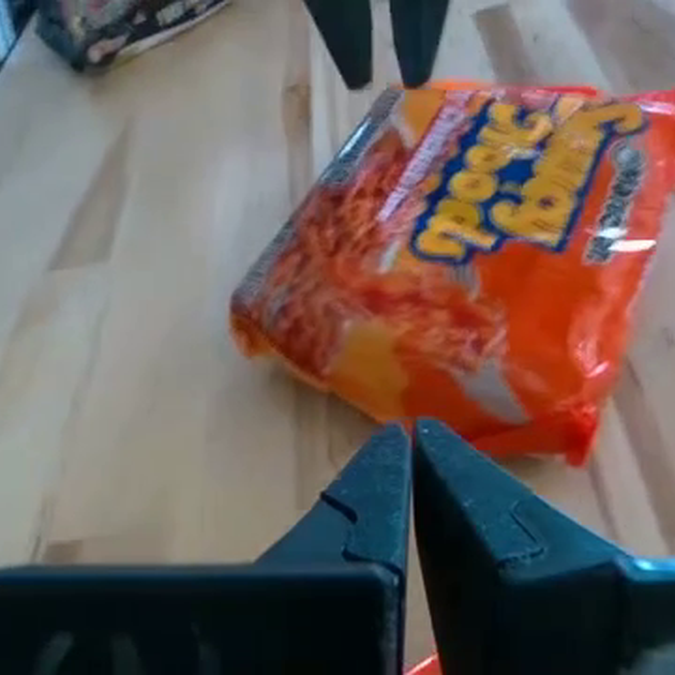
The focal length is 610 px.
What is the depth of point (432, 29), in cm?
16.5
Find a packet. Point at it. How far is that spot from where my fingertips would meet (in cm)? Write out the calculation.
Where the fingertips would meet: at (411, 442), depth ≈ 10.9 cm
Packet: at (482, 254), depth ≈ 17.3 cm
Forward = object depth − fingertip depth = 17.3 − 10.9 = 6.4 cm
Right of the fingertips ≈ 2.7 cm
Down from the fingertips ≈ -4.3 cm
Straight-line distance = √(forward² + right² + down²) = √(6.4² + 2.7² + (-4.3)²) = 8.2 cm
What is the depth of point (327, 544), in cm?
6.2
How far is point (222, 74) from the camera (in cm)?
34.3
